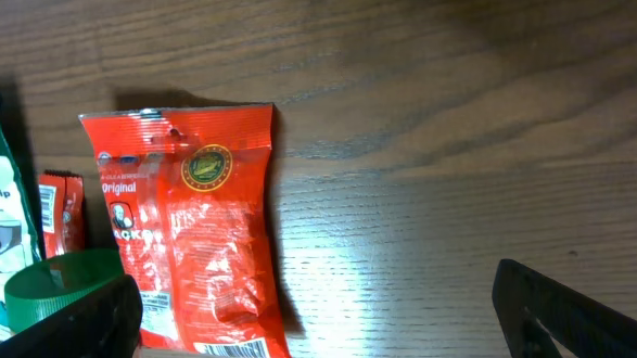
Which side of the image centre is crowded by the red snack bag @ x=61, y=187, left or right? Left.
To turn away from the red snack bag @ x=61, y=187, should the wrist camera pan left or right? Right.
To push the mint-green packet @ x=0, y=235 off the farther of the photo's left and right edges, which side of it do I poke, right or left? Left.
